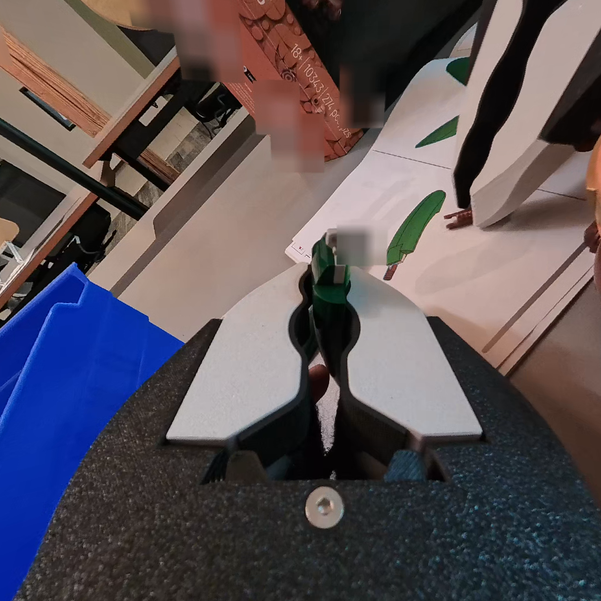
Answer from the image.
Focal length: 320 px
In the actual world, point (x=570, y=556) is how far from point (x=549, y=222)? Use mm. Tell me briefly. Somewhere around 135 millimetres.
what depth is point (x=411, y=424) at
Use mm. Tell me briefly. It's roughly 65 millimetres from the lens.
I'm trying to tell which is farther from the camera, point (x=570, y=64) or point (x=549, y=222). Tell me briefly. It's point (x=549, y=222).
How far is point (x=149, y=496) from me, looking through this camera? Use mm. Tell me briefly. Somewhere near 59 millimetres.
